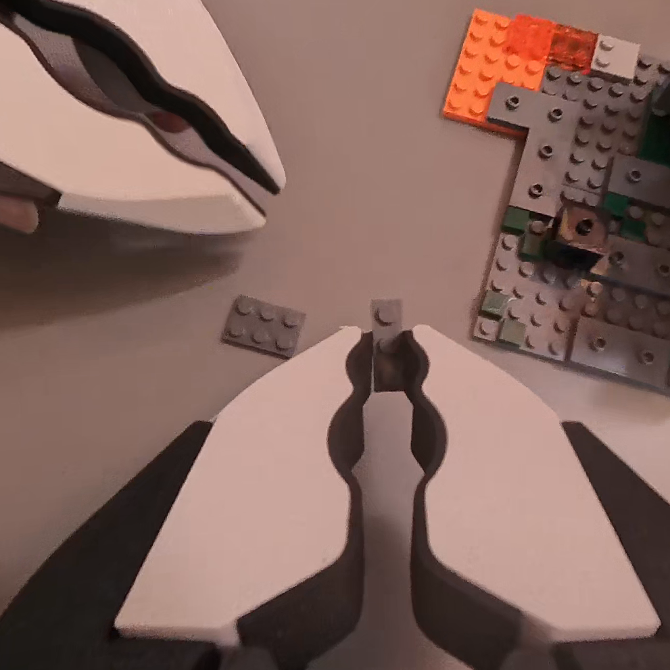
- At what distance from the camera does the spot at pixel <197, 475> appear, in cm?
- 8.5 cm
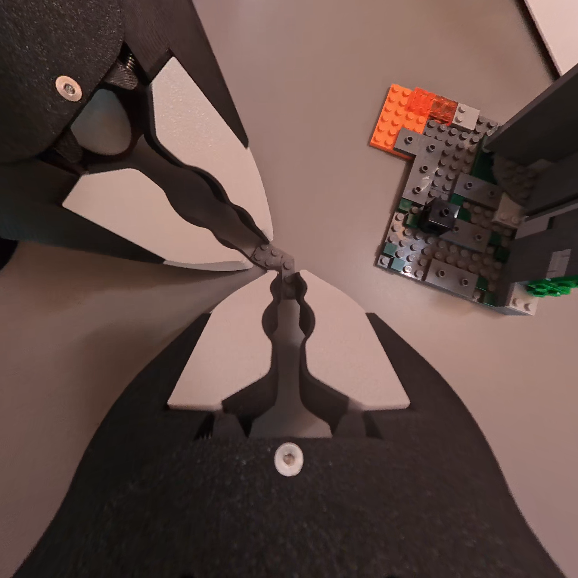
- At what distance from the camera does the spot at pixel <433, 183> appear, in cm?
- 16.6 cm
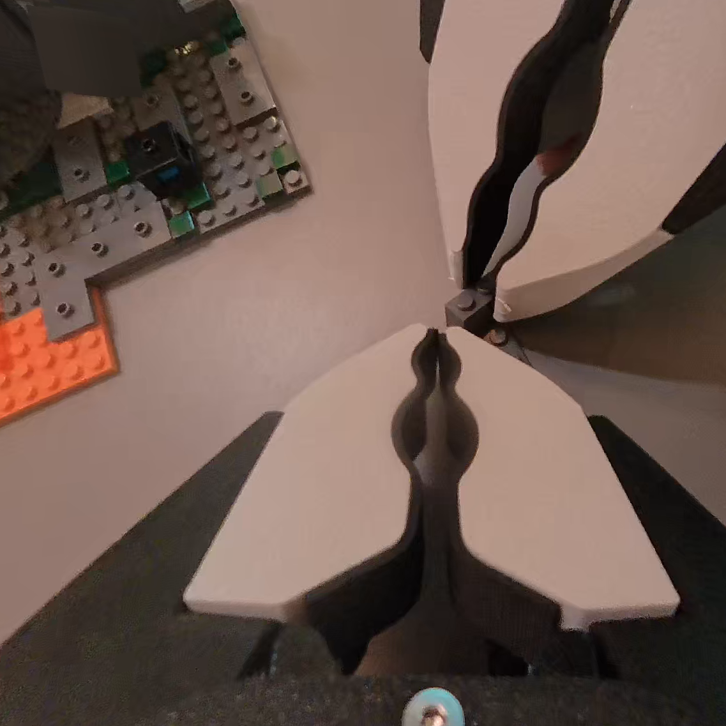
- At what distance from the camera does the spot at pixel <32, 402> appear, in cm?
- 18.4 cm
